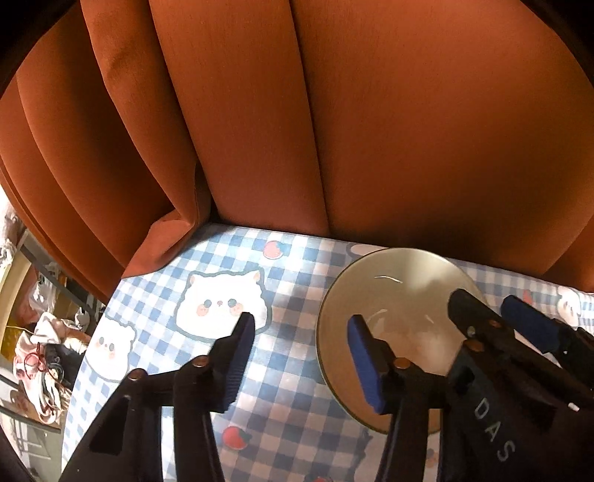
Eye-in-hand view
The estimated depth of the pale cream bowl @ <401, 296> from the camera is 0.16 m.
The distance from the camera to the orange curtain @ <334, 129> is 0.15 m.
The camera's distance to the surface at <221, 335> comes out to 0.20 m.
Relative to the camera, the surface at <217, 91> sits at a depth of 0.12 m.
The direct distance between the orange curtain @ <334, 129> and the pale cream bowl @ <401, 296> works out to 0.14 m.
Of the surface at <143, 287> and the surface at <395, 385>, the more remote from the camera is the surface at <143, 287>.
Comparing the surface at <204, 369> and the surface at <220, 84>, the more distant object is the surface at <220, 84>.
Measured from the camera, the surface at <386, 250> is 0.16 m away.
